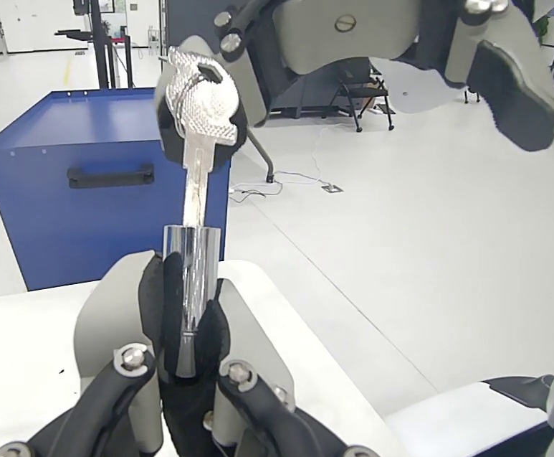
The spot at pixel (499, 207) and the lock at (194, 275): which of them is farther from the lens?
spot at pixel (499, 207)
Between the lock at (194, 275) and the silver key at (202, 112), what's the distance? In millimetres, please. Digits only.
56
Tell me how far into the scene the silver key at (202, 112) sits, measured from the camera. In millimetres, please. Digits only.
123
